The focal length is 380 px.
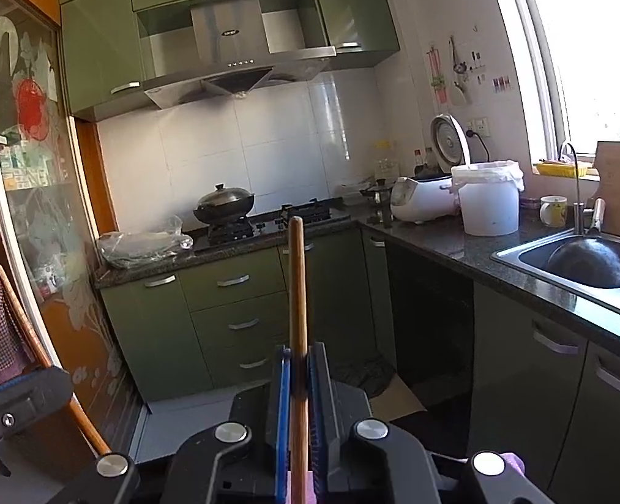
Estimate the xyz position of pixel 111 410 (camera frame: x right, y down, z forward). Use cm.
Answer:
(-86.6, 69.1, 138.3)

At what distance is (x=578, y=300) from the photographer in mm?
598

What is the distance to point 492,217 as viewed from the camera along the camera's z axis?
1090 millimetres

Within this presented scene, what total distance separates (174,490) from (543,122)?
63.33 inches

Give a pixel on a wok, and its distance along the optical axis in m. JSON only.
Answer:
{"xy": [596, 262], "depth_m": 0.706}

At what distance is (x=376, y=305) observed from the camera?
1.801 metres

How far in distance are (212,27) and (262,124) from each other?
653 millimetres

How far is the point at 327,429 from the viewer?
0.083 meters

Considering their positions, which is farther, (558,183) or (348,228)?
(348,228)

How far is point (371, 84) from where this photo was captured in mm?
2188

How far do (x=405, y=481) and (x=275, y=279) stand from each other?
1680 millimetres

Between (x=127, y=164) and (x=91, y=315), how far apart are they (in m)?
0.941

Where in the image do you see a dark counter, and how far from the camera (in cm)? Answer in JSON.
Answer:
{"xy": [474, 249], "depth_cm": 102.3}

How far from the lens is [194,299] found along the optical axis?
1.671m

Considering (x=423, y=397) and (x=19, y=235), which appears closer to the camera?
(x=19, y=235)

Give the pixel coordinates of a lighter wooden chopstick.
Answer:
(297, 293)

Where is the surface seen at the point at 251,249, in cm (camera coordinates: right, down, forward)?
(-25.9, -1.2, 167.5)

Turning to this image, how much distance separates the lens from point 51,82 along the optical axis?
1368 mm

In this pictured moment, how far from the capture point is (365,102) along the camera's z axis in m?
2.207

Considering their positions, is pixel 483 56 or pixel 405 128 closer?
pixel 483 56
